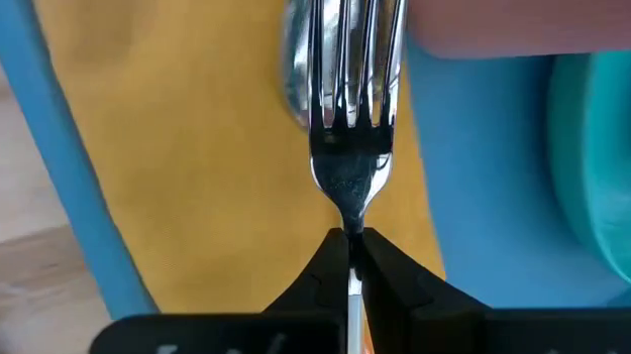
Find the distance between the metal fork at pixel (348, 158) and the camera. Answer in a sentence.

In camera coordinates, the metal fork at pixel (348, 158) has a depth of 10 cm.

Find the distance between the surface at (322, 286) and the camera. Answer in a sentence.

In camera coordinates, the surface at (322, 286) has a depth of 7 cm.

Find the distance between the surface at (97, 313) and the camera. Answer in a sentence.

In camera coordinates, the surface at (97, 313) has a depth of 12 cm.

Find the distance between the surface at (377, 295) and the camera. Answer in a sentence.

In camera coordinates, the surface at (377, 295) has a depth of 8 cm.

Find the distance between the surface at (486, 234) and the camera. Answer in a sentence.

In camera coordinates, the surface at (486, 234) has a depth of 19 cm.

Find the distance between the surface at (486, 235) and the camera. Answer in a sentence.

In camera coordinates, the surface at (486, 235) has a depth of 19 cm.

